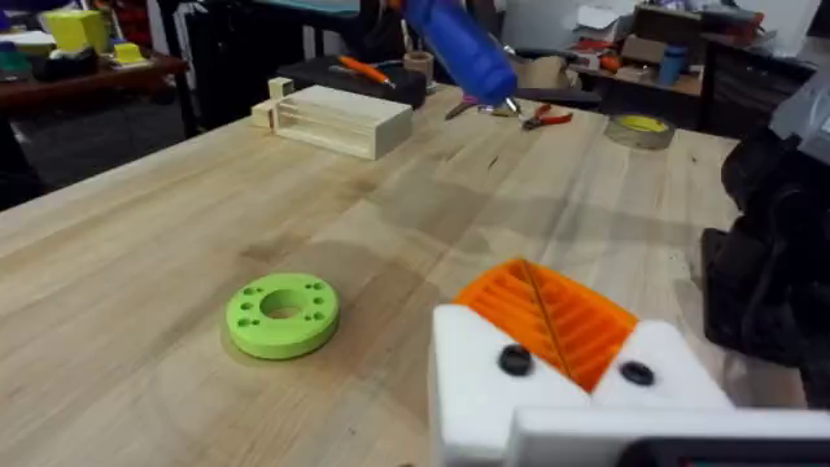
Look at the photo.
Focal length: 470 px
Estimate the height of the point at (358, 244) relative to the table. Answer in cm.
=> approx. 0 cm
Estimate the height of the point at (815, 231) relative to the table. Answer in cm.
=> approx. 10 cm
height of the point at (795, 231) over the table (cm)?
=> approx. 10 cm
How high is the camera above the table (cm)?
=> approx. 28 cm
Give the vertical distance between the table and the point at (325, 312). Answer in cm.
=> approx. 2 cm
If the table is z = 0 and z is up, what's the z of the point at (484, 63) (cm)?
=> approx. 20 cm
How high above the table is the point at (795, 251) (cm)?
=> approx. 8 cm
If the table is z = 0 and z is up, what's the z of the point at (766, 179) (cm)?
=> approx. 13 cm
